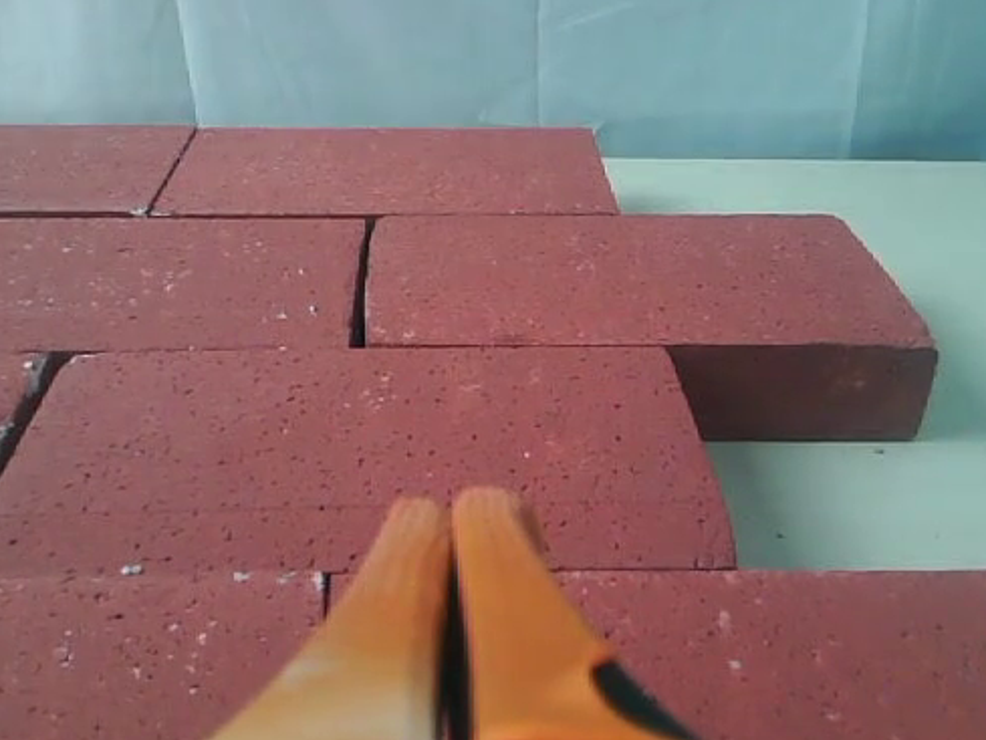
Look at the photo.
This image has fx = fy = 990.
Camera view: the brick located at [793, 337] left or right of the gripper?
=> right
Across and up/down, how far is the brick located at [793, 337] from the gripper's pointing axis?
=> 14.0 cm right / 8.2 cm down
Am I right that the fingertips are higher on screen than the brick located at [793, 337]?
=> no
